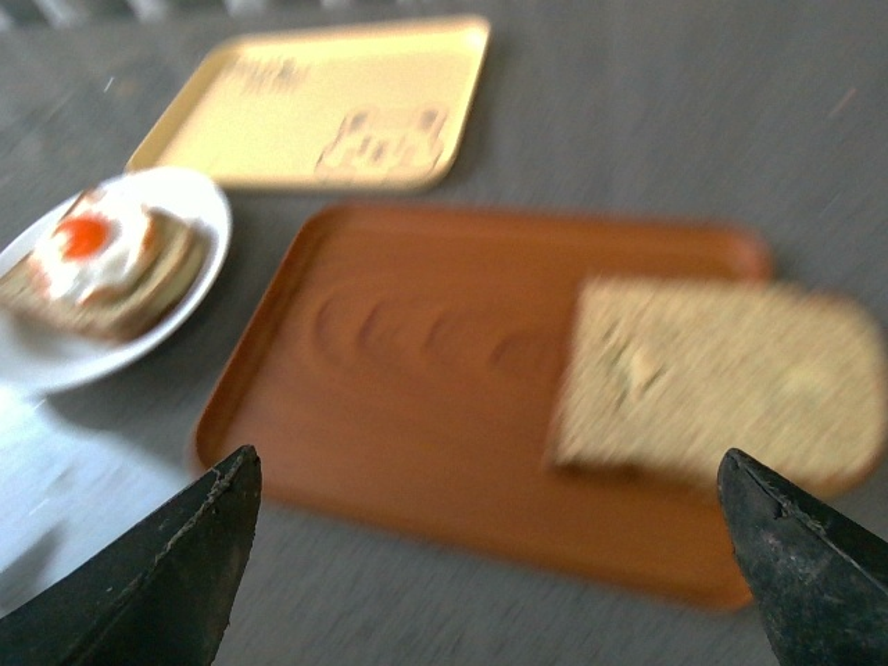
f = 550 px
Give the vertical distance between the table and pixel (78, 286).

Relative to the table, the height of pixel (78, 286) is 2.1 inches.

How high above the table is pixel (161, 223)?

Relative to the table, the height of pixel (161, 223) is 2.1 inches.

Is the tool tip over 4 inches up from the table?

Yes.

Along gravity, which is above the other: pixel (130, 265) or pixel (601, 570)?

The one that's higher is pixel (130, 265).

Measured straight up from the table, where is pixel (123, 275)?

Pixel (123, 275) is 2.1 inches above the table.

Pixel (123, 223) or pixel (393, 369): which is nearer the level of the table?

The one that's lower is pixel (393, 369).

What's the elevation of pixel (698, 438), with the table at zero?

Pixel (698, 438) is 0.6 inches above the table.

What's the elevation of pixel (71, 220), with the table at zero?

Relative to the table, the height of pixel (71, 220) is 2.6 inches.

